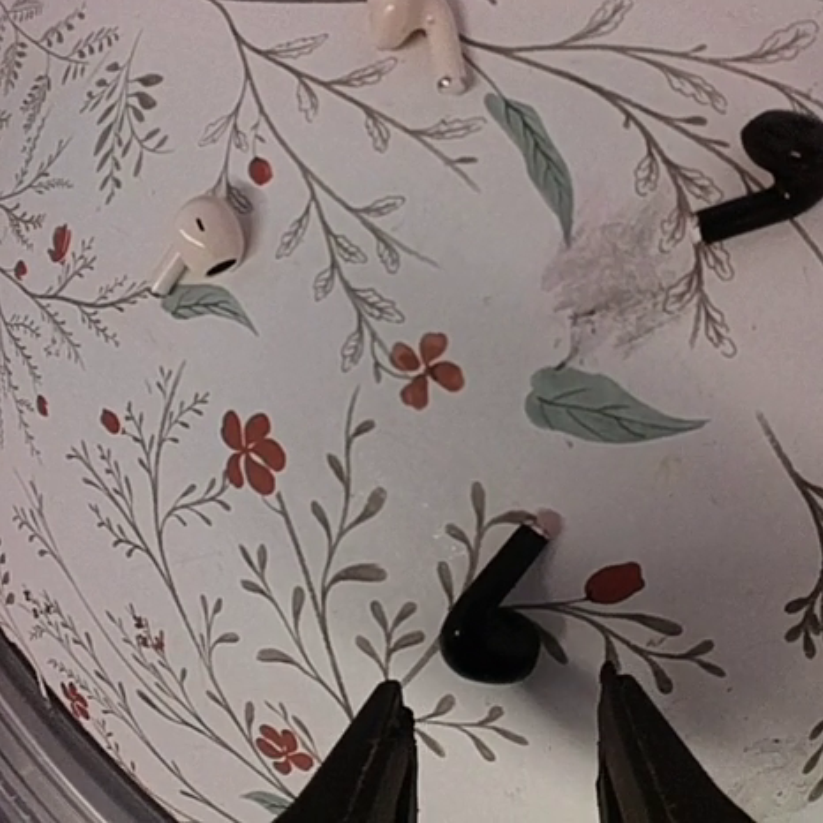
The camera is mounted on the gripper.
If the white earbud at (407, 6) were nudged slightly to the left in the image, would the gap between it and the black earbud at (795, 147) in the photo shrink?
no
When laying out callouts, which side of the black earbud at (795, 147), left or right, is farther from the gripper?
right
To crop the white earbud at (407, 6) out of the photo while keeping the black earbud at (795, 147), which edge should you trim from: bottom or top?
top
